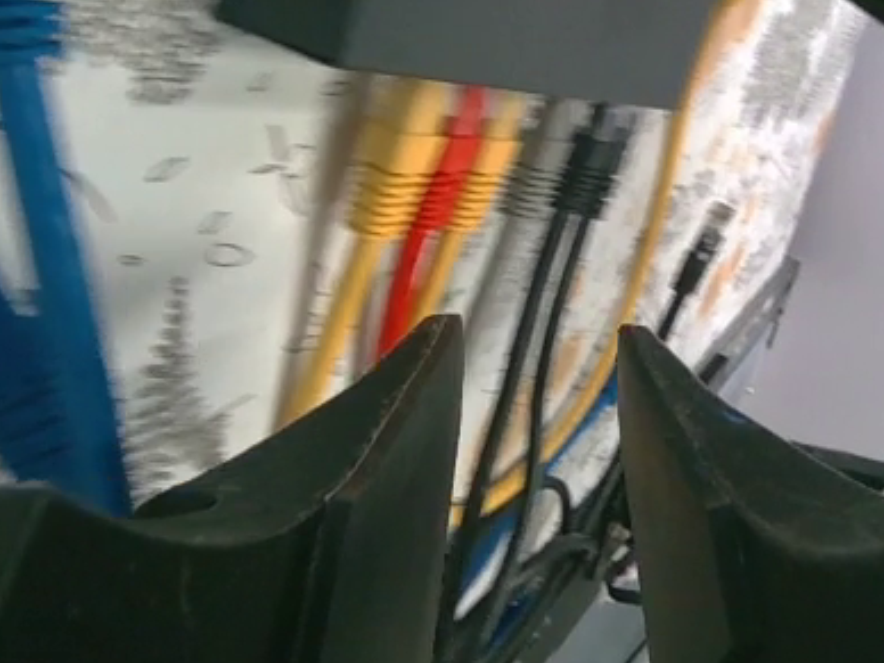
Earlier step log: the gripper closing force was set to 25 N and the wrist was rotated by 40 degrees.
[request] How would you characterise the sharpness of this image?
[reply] The image is rather soft, with noticeable blur over much of it, especially towards the left.
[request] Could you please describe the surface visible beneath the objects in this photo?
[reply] The surface is whitish, with a printed pattern of grey and orange-brown markings.
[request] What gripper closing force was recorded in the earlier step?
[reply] The recorded gripper closing force was 25 N.
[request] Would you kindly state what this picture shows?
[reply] The picture shows two dark gripper fingers in front of several coloured cables, some of which lead into a dark box-like object over a patterned surface.
[request] From the jaws, how far left or right is the yellow plug near x=393, y=192? (Unit: cm) A rough figure will do. Say it as you would aloud.
[reply] Left three centimetres.
